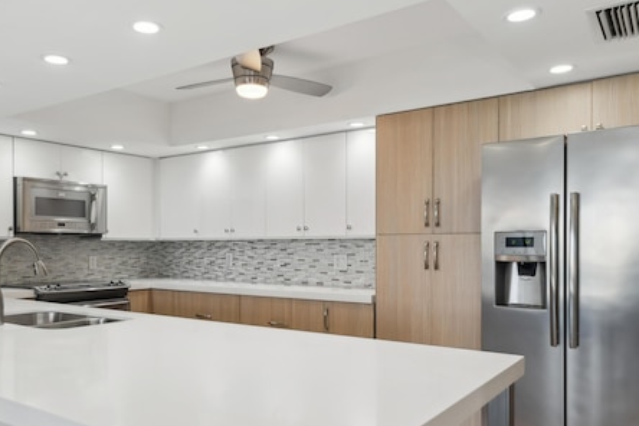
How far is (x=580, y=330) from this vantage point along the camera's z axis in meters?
2.61

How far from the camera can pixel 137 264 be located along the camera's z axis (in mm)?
5444

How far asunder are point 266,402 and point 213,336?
875 mm

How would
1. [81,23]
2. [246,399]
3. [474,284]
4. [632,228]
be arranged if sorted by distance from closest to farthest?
[246,399], [81,23], [632,228], [474,284]

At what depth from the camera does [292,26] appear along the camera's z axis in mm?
2104

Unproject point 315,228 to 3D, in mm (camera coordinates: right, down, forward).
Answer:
(-32, 120, 4172)

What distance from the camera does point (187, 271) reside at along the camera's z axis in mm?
5464

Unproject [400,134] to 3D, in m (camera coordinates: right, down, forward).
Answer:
(0.51, -0.49, 3.52)

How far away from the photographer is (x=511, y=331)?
110 inches

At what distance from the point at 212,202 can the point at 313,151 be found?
1.16 metres

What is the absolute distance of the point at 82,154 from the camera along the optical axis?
4.66m

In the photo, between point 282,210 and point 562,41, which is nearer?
point 562,41

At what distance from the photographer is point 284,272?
4.72 meters

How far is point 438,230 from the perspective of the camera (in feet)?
10.9

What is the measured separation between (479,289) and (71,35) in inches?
95.7

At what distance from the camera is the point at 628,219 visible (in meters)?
2.52

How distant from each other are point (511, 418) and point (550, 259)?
1395 millimetres

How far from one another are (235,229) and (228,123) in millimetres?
907

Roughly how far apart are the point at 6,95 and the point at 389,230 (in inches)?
93.2

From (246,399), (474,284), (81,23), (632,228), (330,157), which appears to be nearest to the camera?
(246,399)

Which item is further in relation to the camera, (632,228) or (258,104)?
(258,104)

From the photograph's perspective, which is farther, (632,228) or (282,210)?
(282,210)

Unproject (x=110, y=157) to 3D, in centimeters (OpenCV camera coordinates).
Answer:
(-190, -50, 488)
